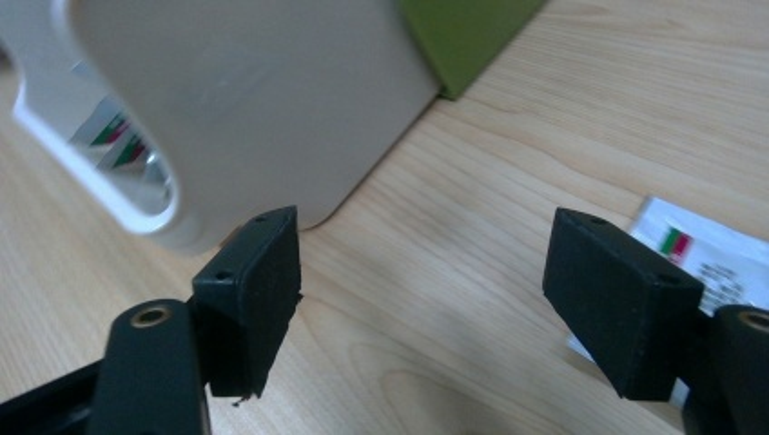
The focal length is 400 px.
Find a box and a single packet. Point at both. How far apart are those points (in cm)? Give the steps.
Box: at (262, 98), depth ≈ 11.5 cm
Single packet: at (717, 258), depth ≈ 12.7 cm
Offset in the image plane ≈ 15.2 cm
Depth offset = 12.7 − 11.5 = 1.2 cm
Distance = √(offset in the image plane² + depth offset²) = √(15.2² + 1.2²) = 15.2 cm
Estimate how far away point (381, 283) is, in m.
0.151
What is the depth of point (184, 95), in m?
0.096
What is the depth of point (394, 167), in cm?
18.3
